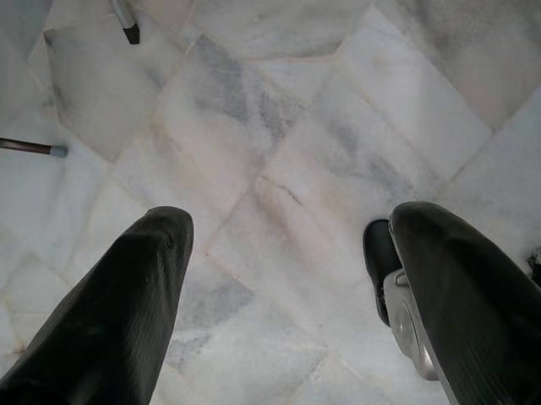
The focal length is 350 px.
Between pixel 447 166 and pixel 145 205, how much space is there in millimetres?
587

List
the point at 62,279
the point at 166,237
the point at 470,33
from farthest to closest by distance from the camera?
the point at 62,279, the point at 470,33, the point at 166,237

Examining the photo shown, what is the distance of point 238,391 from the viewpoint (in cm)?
69.3

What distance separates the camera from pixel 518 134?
1.900 ft

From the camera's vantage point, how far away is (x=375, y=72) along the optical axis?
61.8 cm

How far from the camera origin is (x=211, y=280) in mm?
689

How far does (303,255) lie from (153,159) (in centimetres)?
36.4

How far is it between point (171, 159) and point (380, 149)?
0.41 m

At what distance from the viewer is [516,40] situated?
0.58 meters

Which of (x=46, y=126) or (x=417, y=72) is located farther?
(x=46, y=126)

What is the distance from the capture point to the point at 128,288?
0.06 m

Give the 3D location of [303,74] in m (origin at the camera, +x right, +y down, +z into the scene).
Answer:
(0.058, -0.241, 0.643)

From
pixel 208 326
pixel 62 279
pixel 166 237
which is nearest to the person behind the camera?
pixel 166 237

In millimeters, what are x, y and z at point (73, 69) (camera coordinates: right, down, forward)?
(-439, -291, 745)

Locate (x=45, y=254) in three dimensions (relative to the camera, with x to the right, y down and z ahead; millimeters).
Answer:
(-521, 120, 777)

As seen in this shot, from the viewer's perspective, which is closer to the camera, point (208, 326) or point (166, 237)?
point (166, 237)

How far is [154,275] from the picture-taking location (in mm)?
70

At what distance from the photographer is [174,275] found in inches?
3.28

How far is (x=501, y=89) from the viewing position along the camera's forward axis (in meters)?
0.58

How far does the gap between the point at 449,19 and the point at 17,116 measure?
925 millimetres

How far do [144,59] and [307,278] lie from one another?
0.55 metres

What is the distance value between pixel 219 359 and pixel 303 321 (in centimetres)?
19.6

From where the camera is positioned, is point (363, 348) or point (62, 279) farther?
point (62, 279)
